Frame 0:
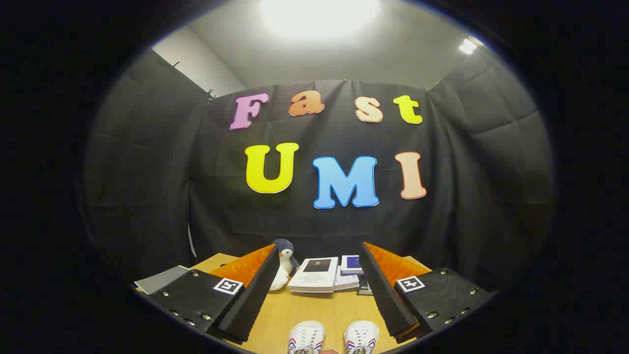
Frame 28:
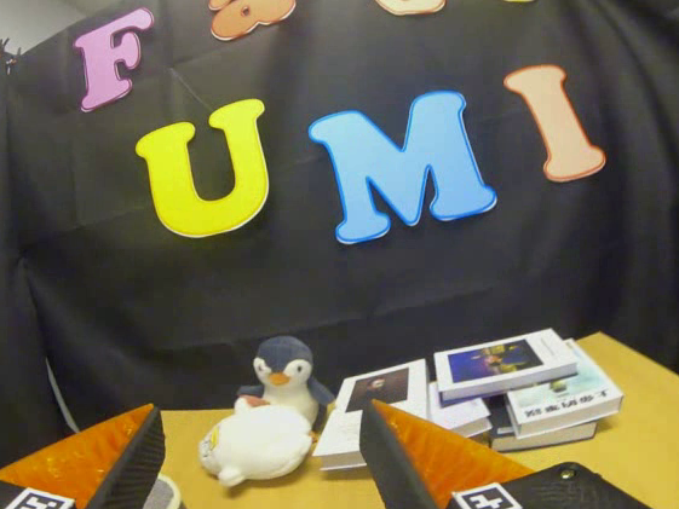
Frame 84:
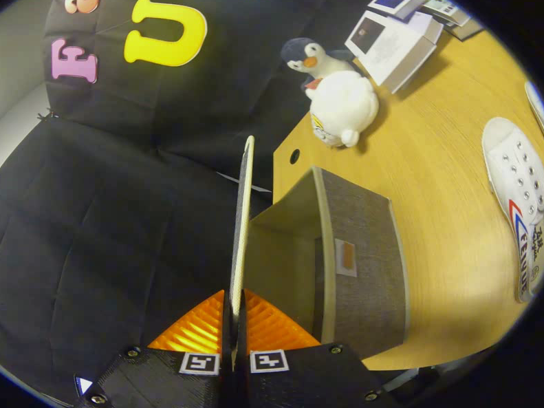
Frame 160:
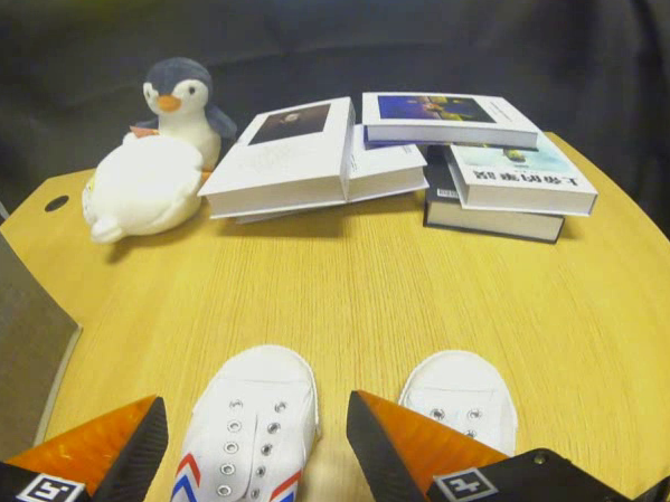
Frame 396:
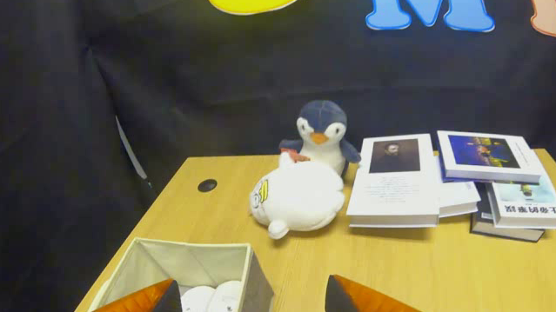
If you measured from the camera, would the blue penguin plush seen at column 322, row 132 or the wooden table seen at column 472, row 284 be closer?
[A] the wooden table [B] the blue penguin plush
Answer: A
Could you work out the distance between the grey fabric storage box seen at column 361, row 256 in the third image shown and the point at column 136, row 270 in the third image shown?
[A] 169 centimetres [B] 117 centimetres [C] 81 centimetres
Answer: C
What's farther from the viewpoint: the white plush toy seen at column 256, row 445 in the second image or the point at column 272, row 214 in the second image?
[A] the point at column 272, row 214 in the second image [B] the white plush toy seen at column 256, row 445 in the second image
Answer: A
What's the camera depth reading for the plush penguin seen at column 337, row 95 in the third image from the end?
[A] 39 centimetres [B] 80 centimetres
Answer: A
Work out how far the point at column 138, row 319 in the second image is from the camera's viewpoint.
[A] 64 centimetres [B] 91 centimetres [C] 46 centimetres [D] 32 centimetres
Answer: B
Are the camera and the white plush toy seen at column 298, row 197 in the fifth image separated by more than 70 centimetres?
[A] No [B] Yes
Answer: A
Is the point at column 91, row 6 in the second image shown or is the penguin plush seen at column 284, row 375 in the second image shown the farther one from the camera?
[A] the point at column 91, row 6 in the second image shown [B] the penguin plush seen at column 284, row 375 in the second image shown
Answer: A
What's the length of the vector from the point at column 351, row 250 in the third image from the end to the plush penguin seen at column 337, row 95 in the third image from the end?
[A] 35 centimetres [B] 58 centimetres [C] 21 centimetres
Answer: A
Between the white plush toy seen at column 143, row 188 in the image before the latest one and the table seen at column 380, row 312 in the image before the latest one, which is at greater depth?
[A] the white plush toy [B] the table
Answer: A
